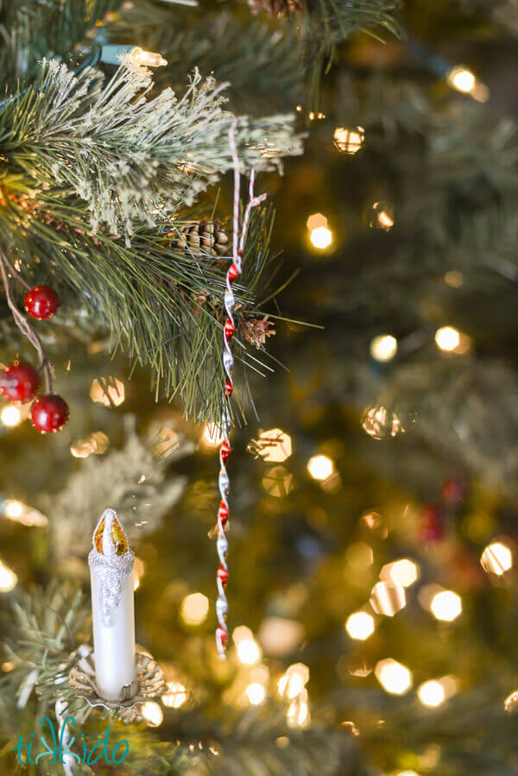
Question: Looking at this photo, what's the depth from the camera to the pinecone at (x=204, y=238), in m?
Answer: 0.304

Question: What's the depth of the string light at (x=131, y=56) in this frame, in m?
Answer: 0.306

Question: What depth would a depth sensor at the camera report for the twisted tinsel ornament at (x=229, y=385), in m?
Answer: 0.297

